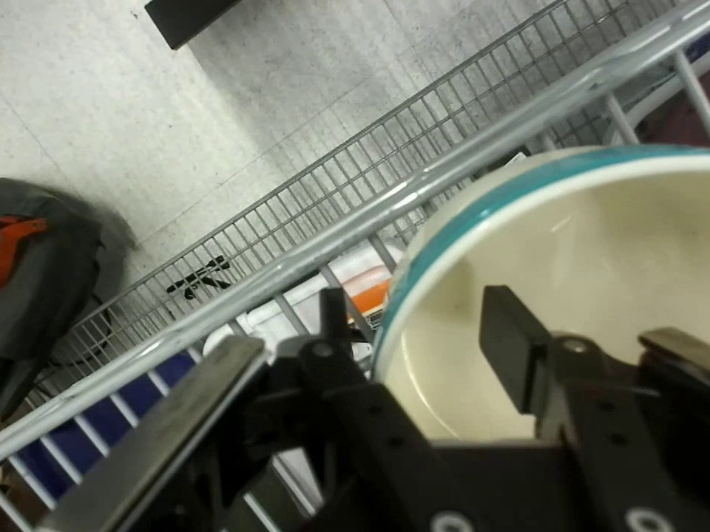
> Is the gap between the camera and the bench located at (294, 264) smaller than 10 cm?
no
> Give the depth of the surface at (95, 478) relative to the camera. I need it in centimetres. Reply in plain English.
It's about 8.3 cm away.
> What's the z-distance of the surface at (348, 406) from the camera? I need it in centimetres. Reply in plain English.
Somewhere near 9.6 cm.
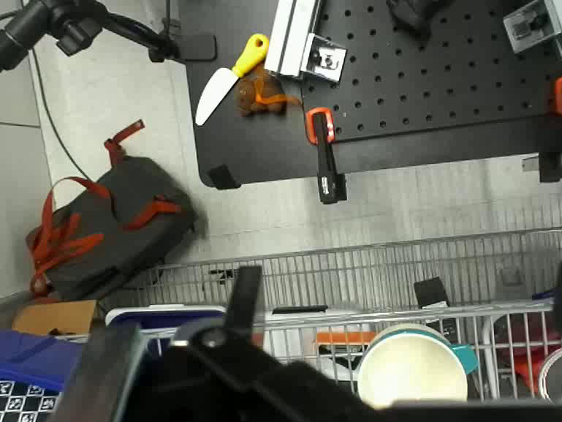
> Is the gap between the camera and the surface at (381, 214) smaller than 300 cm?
yes
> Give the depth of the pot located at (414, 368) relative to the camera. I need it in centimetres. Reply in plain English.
It's about 61.3 cm away.
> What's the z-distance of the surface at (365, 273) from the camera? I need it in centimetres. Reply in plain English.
Somewhere near 137.2 cm.
